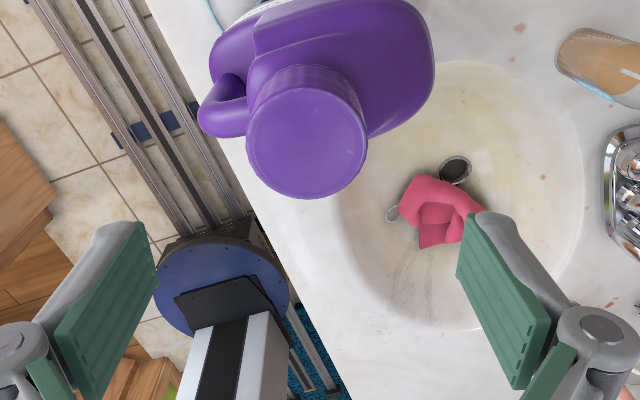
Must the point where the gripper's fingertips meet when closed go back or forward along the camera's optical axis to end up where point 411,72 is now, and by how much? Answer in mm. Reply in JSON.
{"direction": "forward", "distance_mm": 119}

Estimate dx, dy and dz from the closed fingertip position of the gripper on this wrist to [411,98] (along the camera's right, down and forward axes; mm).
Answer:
(60, -77, 127)

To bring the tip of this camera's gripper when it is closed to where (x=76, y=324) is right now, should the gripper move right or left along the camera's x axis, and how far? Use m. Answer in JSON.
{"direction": "left", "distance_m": 0.049}

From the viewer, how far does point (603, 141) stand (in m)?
0.515

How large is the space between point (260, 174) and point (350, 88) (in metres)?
0.063

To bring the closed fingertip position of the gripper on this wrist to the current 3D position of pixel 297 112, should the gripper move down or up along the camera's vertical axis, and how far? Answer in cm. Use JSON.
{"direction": "up", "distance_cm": 5.3}

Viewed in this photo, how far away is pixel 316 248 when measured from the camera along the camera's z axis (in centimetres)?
58.8

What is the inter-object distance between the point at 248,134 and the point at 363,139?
5.2 centimetres

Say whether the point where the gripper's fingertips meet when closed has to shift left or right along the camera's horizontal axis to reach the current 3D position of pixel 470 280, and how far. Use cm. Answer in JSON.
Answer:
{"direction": "right", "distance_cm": 4.9}

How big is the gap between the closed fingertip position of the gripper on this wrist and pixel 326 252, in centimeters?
46.1

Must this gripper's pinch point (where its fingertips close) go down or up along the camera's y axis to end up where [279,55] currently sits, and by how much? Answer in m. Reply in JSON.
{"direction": "up", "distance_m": 0.092}

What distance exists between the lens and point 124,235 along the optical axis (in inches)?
4.74

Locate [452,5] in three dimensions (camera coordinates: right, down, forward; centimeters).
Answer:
(13.4, -19.7, 43.5)

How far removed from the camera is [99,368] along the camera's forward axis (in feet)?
0.333

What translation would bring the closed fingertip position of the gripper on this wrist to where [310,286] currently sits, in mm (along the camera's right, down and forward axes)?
(-10, 110, 485)

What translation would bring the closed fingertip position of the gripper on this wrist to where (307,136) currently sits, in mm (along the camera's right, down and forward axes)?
(-2, -44, 58)

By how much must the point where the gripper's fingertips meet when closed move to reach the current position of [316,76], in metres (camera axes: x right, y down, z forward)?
(0.003, -0.072, 0.061)

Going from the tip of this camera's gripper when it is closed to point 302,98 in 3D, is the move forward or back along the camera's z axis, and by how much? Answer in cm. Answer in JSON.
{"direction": "forward", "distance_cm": 4.9}

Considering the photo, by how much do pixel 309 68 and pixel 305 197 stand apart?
0.063 meters

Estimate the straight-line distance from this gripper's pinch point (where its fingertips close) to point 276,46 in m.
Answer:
0.151
